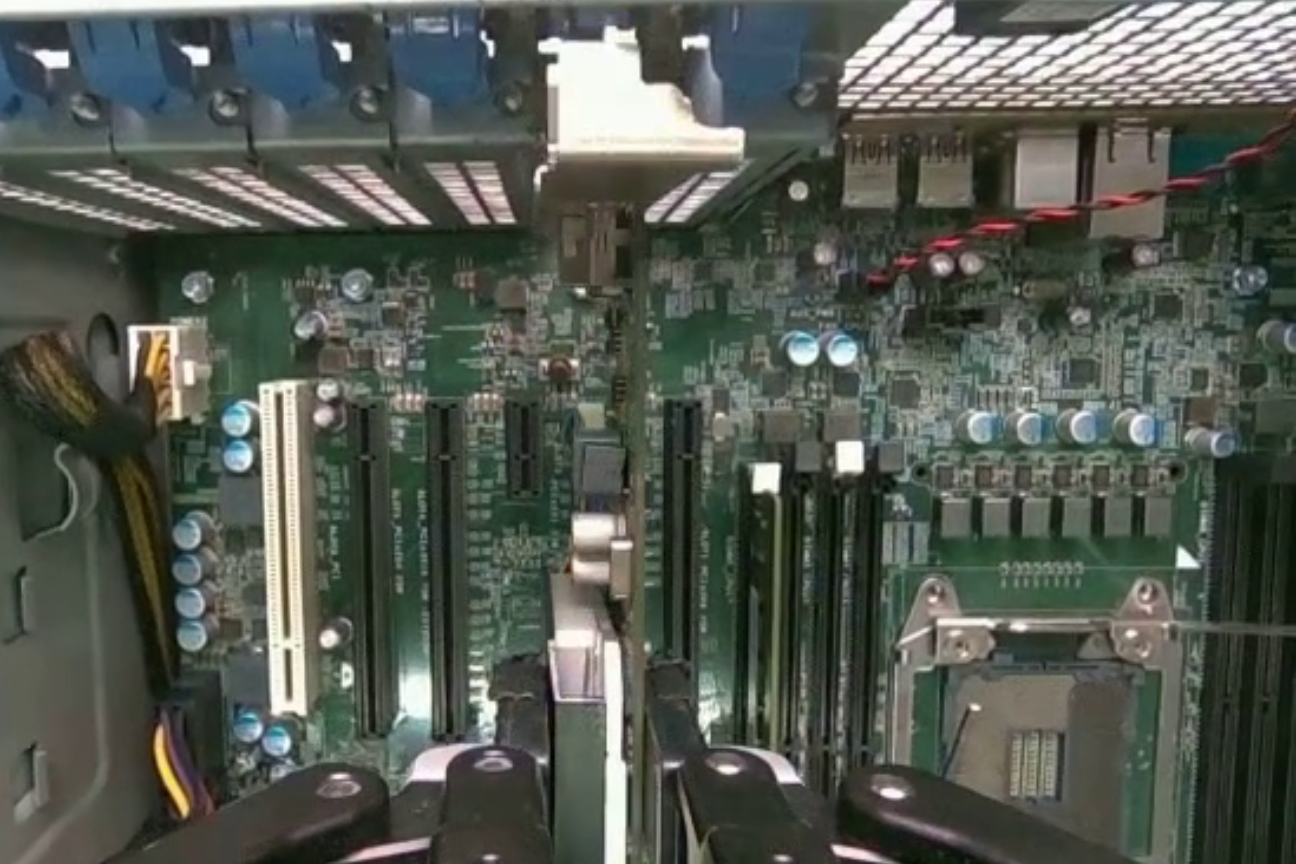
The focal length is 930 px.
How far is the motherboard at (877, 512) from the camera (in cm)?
24.3
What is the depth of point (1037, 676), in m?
0.244
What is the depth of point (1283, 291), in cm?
23.6
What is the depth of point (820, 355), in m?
0.239
